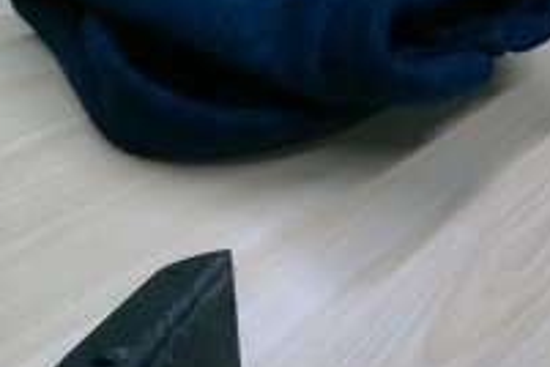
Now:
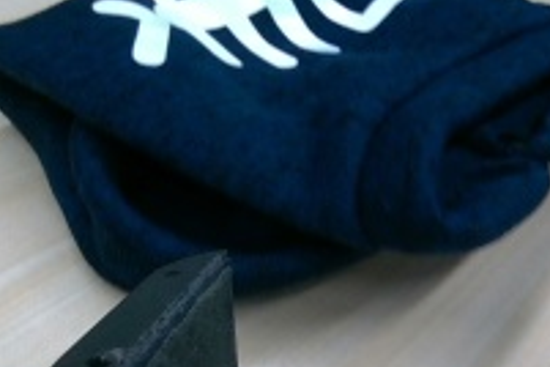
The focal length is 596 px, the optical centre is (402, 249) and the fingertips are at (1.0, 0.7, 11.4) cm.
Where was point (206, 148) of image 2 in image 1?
[197, 19]
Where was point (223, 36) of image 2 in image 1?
out of view
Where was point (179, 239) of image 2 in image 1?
[175, 94]
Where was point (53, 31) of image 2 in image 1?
out of view
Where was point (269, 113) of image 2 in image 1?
[251, 2]
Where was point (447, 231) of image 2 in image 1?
[392, 71]
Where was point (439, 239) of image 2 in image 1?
[386, 79]
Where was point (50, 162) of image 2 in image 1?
[65, 53]
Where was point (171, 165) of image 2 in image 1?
[167, 35]
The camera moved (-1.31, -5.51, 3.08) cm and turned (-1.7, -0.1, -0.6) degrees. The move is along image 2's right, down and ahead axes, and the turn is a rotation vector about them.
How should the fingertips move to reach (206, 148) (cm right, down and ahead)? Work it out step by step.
Same point in image 1: (197, 19)
Lens distortion: small
Corrected for the turn = (197, 19) rotated by (1.7, 0.1, 0.6) degrees = (198, -4)
Disparity in y = -4 - 148 = -152 px
Pixels from centre = -4 - 249 = -253 px
Depth = (focal length · move down - pixels from centre · move ahead) / disparity = (596 · (-5.51) - (-253) · 3.08) / (-152) = (-3283.96 - (-779.24)) / (-152) = -2504.72 / (-152) = 16.5 cm
Right of the camera = (x - centre x) · depth / focal length = (206 - 402) · 16.5 / 596 = -5.4 cm
Down from the camera = (y - centre y) · depth / focal length = (148 - 249) · 16.5 / 596 = -2.8 cm
Offset = (right, down, depth) - fingertips = (-5.4, -2.8, 16.5) - (1.0, 0.7, 11.4) = (-6.4, -3.5, 5.1) cm
If I closed now, would that point be between the fingertips? no
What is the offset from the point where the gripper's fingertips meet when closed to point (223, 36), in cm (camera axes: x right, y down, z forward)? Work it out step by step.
Same point in image 1: out of view, so can't triangulate
Depth by eye ≈ 21.3 cm
Right of the camera = (x - centre x) · depth / focal length = (223 - 402) · 21.3 / 596 = -6.4 cm
Down from the camera = (y - centre y) · depth / focal length = (36 - 249) · 21.3 / 596 = -7.6 cm
Offset = (right, down, depth) - fingertips = (-6.4, -7.6, 21.3) - (1.0, 0.7, 11.4) = (-7.4, -8.3, 9.9) cm
If I closed now, would that point be between the fingertips? no
